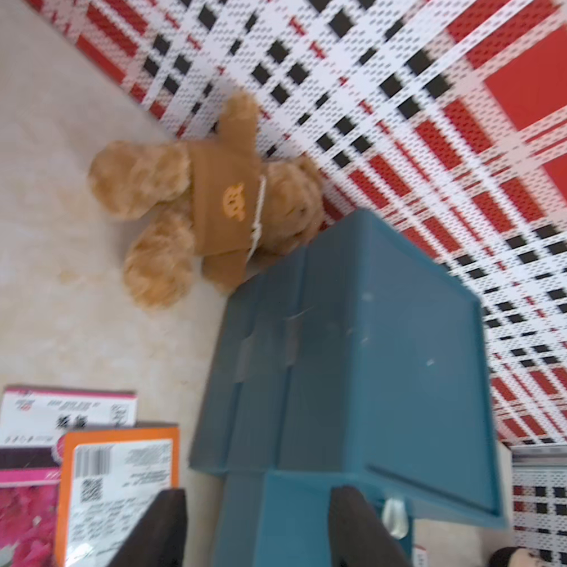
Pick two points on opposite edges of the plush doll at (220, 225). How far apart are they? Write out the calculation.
True size ≈ 16.1 cm
Edge pixels: (186, 141), (243, 280)
Size in the image = √((243 - 186)² + (280 - 141)²) = 150 px
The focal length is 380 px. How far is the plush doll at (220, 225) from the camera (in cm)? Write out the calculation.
Depth = focal length · true size / size in the image = 380 · 16.1 / 150 = 40.8 cm
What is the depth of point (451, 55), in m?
0.37
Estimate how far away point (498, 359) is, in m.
0.67
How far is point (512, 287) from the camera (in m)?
0.55
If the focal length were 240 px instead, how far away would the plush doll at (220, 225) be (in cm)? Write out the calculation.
Depth = focal length · true size / size in the image = 240 · 16.1 / 150 = 25.8 cm
